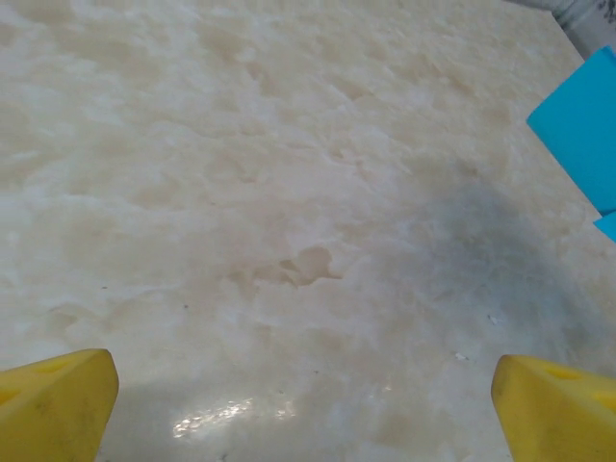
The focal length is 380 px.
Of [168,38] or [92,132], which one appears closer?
[92,132]

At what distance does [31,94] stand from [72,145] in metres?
0.048

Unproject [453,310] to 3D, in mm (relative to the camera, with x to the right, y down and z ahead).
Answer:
(118, 59, 292)

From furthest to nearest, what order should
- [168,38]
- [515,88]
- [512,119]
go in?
1. [515,88]
2. [512,119]
3. [168,38]

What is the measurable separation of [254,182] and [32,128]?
0.146m

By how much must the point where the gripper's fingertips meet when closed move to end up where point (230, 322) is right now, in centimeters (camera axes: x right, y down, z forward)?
(-4.4, 1.9, 13.4)

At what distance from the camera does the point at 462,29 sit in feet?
1.696

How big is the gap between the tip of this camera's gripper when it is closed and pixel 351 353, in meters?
0.162

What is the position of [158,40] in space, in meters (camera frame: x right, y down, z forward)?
(-0.118, -0.160, 0.310)

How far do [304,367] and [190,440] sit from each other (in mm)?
75

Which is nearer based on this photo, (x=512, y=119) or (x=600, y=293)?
(x=600, y=293)

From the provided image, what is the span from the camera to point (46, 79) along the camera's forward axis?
258 mm

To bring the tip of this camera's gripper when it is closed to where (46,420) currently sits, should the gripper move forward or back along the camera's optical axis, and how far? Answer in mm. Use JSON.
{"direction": "back", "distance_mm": 23}

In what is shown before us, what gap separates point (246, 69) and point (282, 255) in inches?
6.95

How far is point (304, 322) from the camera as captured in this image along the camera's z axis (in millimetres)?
245

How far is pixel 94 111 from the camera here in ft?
0.853

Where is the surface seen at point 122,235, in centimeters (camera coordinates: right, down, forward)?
(-10.9, 0.1, 22.9)

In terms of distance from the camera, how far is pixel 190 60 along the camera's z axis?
1.023 ft

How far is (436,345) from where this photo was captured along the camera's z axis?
0.893 feet

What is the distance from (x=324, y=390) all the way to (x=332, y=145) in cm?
19.6

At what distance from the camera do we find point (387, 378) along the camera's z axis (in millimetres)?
247

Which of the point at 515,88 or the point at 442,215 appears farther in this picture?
the point at 515,88

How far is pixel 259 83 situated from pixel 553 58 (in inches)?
20.64

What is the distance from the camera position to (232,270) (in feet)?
0.798

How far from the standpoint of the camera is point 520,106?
0.476 m

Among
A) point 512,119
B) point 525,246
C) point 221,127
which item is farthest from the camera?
point 512,119

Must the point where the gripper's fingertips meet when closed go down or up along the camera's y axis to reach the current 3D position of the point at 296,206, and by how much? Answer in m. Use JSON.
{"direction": "up", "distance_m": 0.055}
